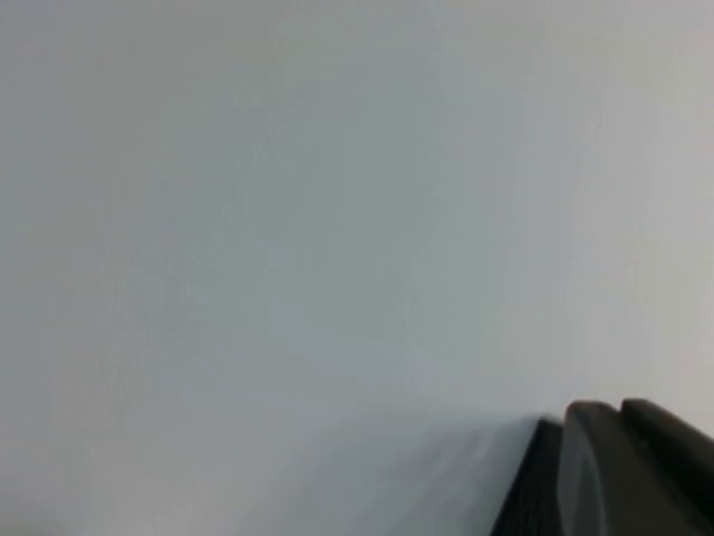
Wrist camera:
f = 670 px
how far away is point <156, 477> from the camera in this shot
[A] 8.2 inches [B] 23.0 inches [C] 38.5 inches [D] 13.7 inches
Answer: B
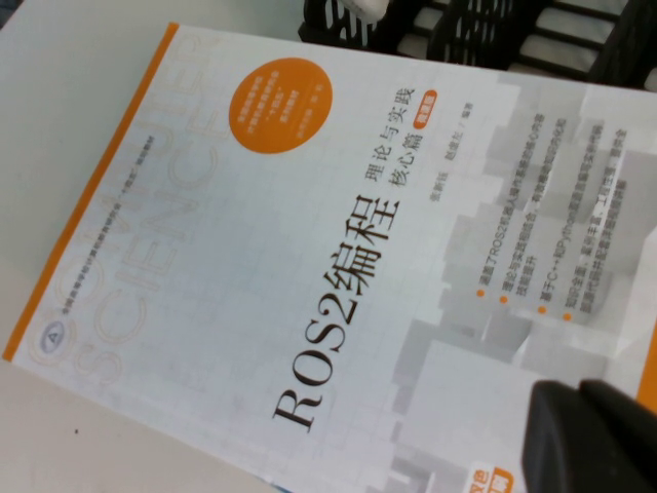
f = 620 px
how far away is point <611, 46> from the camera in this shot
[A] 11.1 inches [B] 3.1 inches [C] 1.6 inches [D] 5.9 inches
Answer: A
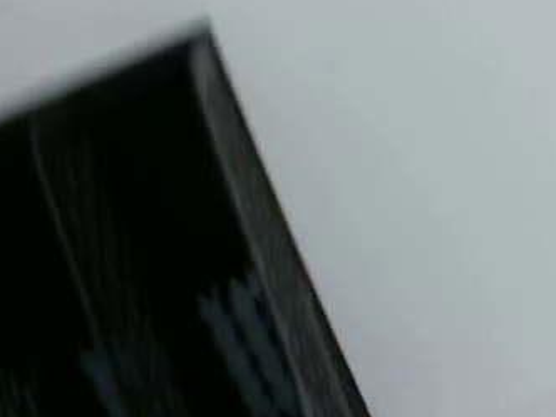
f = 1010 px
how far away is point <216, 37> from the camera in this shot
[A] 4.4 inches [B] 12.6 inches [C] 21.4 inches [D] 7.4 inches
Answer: C
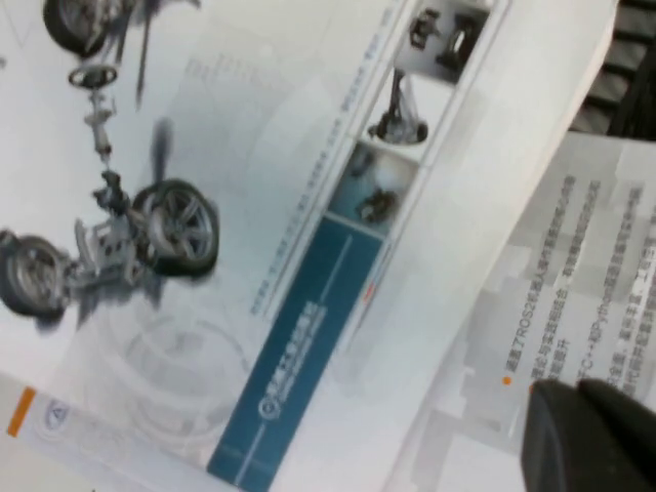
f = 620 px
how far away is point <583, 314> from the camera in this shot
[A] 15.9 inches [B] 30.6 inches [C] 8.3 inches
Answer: C
